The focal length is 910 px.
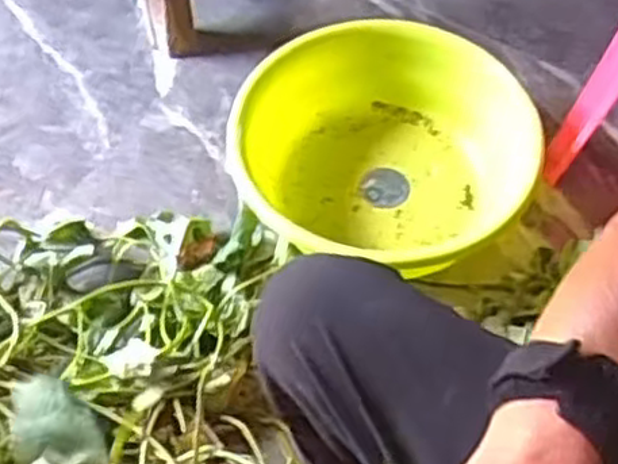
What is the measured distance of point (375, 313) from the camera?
57.2 centimetres

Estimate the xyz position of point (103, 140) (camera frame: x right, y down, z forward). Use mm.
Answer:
(-281, -126, 1261)

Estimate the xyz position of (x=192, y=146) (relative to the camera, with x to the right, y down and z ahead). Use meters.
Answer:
(-0.158, -0.116, 1.249)

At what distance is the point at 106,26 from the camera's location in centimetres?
142.7

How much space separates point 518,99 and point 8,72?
2.404 ft

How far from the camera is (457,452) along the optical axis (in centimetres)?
54.4

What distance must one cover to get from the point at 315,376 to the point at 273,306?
0.055 m

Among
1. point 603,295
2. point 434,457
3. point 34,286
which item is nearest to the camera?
point 603,295

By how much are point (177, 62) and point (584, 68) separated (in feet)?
1.937

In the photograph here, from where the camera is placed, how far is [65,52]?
4.507ft

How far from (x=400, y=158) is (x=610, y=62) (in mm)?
338

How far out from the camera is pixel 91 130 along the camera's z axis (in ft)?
4.168

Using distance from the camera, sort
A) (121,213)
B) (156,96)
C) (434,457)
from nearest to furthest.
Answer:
(434,457), (121,213), (156,96)

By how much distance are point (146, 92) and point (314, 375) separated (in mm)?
833

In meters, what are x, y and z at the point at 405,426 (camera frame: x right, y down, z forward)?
(0.059, 0.119, 0.555)

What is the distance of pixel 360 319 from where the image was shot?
0.573 meters

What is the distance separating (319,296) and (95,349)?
1.551 feet

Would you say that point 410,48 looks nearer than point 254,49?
Yes

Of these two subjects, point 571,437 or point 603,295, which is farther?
point 603,295

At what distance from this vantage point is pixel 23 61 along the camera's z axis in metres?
1.362

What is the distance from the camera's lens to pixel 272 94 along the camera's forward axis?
1.195 meters

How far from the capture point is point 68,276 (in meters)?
1.090

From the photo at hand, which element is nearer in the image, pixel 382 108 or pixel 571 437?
pixel 571 437
